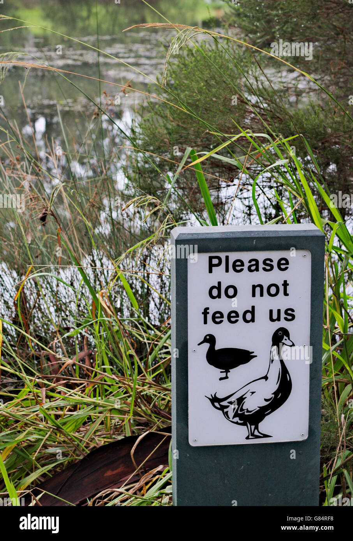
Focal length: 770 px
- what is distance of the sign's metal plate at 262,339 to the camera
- 118.3cm.
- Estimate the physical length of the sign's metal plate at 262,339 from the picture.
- 29.0cm.
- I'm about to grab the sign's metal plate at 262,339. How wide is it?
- 18.3cm.
